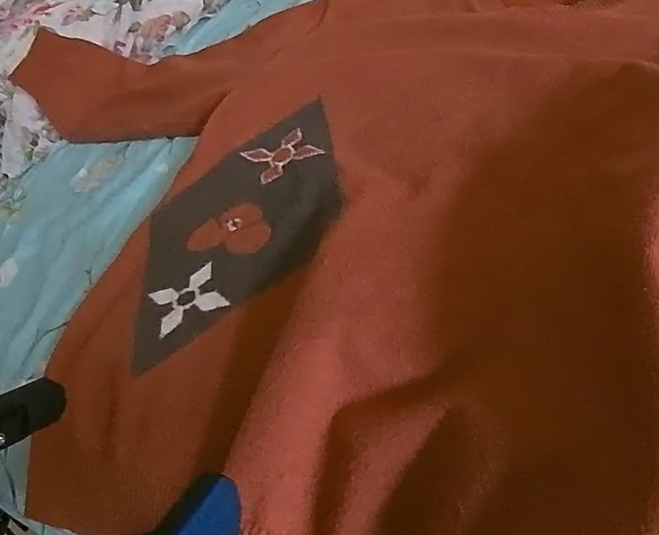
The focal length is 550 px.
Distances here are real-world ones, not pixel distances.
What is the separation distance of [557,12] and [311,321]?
0.328 meters

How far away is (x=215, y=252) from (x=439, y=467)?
209mm

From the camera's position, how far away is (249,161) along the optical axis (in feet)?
1.312

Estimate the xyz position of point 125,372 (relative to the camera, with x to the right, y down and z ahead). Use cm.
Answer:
(-12.0, 5.6, 29.6)

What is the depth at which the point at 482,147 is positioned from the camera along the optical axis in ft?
1.034

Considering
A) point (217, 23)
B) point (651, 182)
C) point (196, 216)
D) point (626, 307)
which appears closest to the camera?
point (626, 307)

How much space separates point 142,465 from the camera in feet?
0.822

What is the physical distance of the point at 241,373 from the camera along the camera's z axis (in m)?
0.262

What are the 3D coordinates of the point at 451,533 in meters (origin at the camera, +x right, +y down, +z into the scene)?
(0.038, 0.090, 0.166)

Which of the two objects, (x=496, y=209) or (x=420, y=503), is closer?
(x=420, y=503)

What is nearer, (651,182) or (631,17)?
(651,182)

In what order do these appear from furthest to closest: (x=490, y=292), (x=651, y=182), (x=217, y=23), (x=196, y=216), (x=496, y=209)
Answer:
(x=217, y=23)
(x=196, y=216)
(x=496, y=209)
(x=490, y=292)
(x=651, y=182)

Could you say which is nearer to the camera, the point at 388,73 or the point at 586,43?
the point at 586,43

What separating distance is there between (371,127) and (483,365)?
0.704ft

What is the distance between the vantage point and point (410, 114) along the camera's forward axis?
0.363 m

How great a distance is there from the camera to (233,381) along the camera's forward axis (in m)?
0.260

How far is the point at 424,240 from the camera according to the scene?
0.281 m

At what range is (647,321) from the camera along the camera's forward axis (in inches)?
6.45

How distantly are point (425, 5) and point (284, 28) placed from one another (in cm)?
15.4

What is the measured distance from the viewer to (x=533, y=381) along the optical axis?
0.190m

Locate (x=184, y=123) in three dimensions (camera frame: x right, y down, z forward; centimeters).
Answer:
(-14.2, -13.5, 49.5)

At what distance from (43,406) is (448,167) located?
25.0 cm

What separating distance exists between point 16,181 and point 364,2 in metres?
0.476
